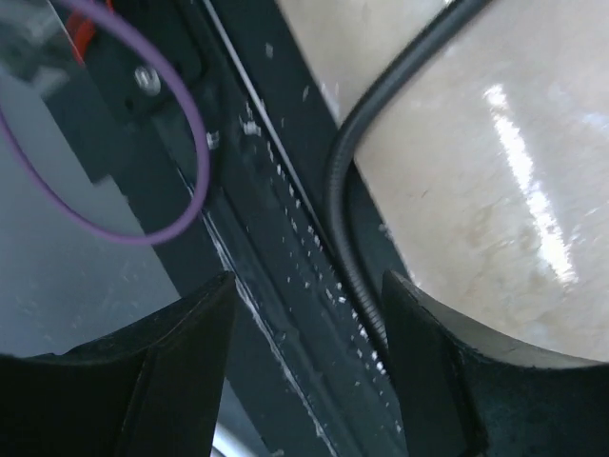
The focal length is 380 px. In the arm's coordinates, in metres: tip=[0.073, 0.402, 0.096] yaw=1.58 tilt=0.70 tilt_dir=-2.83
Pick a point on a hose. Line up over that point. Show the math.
Hose: at (455, 16)
Going straight down, the gripper lands at: (343, 236)
Gap right in the image ≈ 0.055 m
Gap up in the image ≈ 0.113 m
Image right, in the arm's axes = (cos(yaw), sin(yaw)) = (cos(1.58), sin(1.58)) = (-0.009, 1.000)
Image up, in the arm's axes = (-sin(yaw), cos(yaw)) = (-1.000, -0.009)
Move = gap right × image right + gap up × image up = 0.055 × (-0.009, 1.000) + 0.113 × (-1.000, -0.009) = (-0.113, 0.054) m
Target = tip + move = (0.073, 0.402) + (-0.113, 0.054) = (-0.040, 0.456) m
Distance to move = √((-0.113)² + 0.054²) = 0.125 m
Lined up already (within 0.02 m)? 0.125 ≥ 0.02, so no
